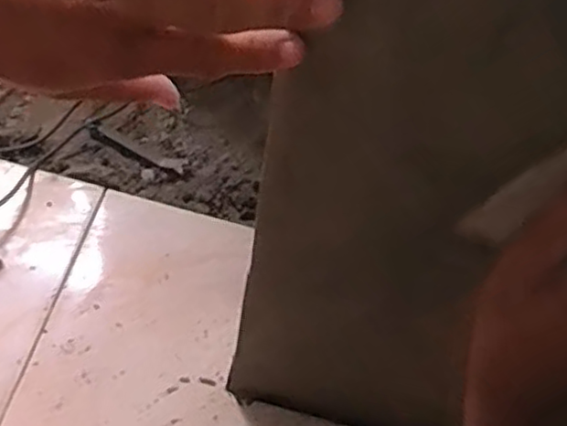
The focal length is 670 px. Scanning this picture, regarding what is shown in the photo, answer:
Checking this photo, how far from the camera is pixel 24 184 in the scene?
0.816 m

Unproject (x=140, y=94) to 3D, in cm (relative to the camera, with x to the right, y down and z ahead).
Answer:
(-6.7, -5.5, 31.5)

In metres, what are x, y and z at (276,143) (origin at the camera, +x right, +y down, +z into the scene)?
(-0.004, -0.036, 0.357)

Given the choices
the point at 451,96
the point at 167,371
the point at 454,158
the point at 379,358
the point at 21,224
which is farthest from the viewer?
the point at 21,224

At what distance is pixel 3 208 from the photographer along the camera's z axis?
2.604ft

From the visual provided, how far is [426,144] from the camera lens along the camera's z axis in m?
0.336

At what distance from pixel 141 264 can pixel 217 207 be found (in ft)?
0.460

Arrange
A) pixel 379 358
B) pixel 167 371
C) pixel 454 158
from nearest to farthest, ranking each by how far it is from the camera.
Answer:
pixel 454 158 < pixel 379 358 < pixel 167 371

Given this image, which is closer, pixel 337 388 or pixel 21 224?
pixel 337 388

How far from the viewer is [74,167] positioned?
87.1 cm

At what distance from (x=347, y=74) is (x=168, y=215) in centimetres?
56.0

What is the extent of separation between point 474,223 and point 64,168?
2.127 ft

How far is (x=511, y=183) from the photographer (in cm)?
33.6

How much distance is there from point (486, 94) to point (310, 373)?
421 mm

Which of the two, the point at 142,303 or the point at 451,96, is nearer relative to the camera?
the point at 451,96

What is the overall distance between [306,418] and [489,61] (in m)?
0.522

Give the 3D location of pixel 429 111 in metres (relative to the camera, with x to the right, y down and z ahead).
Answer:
(0.068, -0.047, 0.317)

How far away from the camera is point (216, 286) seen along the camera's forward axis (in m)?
0.780

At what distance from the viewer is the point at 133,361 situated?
28.53 inches

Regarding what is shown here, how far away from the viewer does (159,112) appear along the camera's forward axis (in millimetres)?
972

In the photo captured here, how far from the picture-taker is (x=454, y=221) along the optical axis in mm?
369

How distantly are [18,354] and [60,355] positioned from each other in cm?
4.6

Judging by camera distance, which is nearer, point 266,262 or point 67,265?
point 266,262
